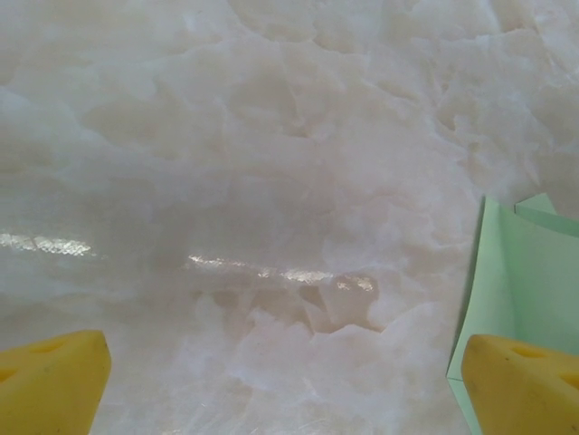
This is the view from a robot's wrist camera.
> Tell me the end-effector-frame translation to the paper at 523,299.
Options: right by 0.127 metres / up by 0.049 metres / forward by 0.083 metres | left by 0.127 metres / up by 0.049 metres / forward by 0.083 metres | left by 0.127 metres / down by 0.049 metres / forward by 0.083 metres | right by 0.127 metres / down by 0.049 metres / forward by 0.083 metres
right by 0.127 metres / down by 0.049 metres / forward by 0.083 metres
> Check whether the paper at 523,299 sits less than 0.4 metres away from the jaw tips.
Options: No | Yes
Yes
